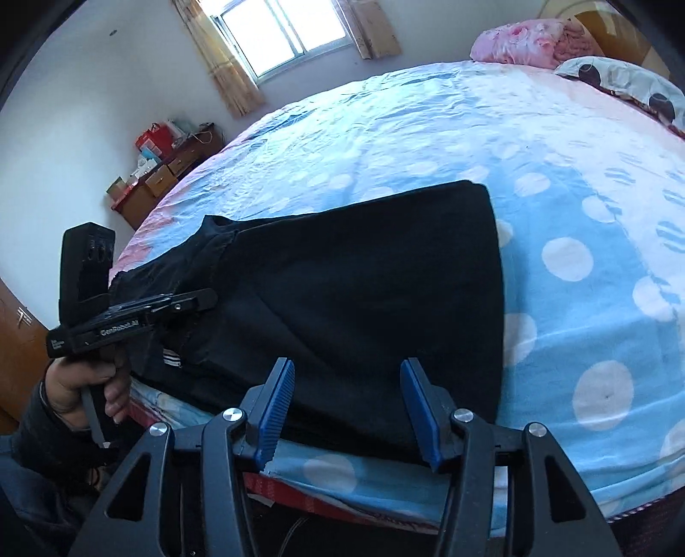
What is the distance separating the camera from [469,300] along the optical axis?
0.117 m

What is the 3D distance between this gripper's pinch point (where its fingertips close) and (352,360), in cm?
0.6

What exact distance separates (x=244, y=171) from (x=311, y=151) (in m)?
0.190

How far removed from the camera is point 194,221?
440 mm

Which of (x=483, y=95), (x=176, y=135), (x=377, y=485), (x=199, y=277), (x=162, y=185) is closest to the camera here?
(x=377, y=485)

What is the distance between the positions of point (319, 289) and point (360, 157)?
0.221 m

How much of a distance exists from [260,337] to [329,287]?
58mm

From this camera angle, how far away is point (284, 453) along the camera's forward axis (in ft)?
0.417

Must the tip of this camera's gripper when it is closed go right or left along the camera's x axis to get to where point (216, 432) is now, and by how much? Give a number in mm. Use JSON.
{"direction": "left", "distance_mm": 40}

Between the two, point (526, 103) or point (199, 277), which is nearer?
point (199, 277)

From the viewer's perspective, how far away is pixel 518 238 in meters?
0.124

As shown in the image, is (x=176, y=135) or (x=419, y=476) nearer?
(x=419, y=476)

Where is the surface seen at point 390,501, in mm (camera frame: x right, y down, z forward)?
(21, 93, 89)

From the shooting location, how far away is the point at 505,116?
0.260 meters

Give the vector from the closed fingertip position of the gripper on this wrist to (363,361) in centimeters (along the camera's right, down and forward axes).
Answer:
(0.9, -0.2, 0.2)

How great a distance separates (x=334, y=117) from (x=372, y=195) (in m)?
0.448

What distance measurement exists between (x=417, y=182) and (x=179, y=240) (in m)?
0.422

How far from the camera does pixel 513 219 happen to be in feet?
0.439

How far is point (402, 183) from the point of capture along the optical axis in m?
0.223

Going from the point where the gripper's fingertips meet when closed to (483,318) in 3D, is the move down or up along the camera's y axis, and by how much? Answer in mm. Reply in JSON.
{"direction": "up", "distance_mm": 25}

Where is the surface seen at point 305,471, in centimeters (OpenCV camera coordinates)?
(-2.1, 9.5, 11.6)

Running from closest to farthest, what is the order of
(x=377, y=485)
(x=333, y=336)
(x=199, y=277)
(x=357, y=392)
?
(x=377, y=485) < (x=357, y=392) < (x=333, y=336) < (x=199, y=277)

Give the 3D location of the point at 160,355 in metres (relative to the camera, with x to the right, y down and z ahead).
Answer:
(-0.189, 0.063, 0.216)

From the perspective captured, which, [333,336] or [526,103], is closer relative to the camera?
[333,336]

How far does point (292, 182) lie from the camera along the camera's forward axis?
34.1cm

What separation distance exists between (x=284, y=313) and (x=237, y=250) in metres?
0.083

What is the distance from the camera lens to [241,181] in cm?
46.2
